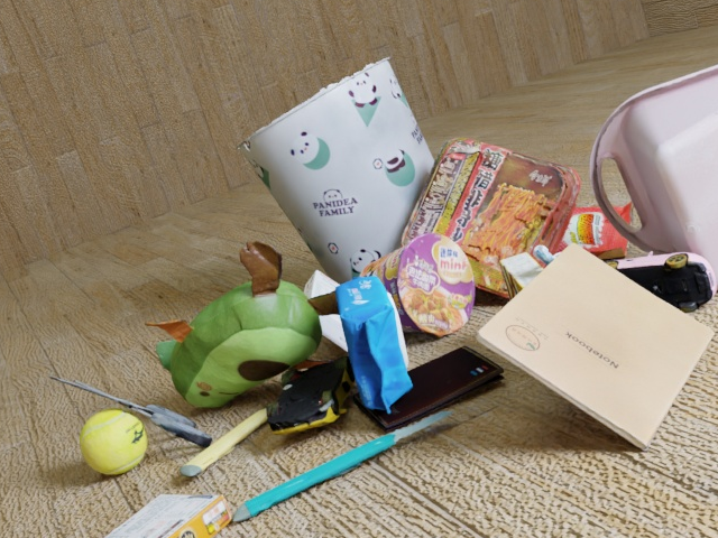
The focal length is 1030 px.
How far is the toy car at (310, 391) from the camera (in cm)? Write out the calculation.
Opposite edges: (270, 409), (352, 389)
True size: about 8.1 cm
Size in pixels = sqrt((352 - 270)^2 + (409 - 389)^2) = 84 px
Depth = focal length * true size / size in pixels = 1030 * 8.1 / 84 = 99.3 cm
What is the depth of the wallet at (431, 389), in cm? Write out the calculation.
Opposite edges: (368, 415), (491, 361)
True size: about 12.5 cm
Size in pixels = sqrt((491 - 368)^2 + (415 - 361)^2) = 134 px
Depth = focal length * true size / size in pixels = 1030 * 12.5 / 134 = 96.1 cm
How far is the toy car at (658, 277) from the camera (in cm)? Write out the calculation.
Opposite edges: (622, 258), (703, 306)
True size: about 9.0 cm
Size in pixels = sqrt((703 - 622)^2 + (306 - 258)^2) = 94 px
Depth = focal length * true size / size in pixels = 1030 * 9.0 / 94 = 98.6 cm
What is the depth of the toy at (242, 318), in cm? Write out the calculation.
Opposite edges: (194, 406), (332, 294)
True size: about 18.3 cm
Size in pixels = sqrt((332 - 194)^2 + (406 - 294)^2) = 178 px
Depth = focal length * true size / size in pixels = 1030 * 18.3 / 178 = 105.9 cm
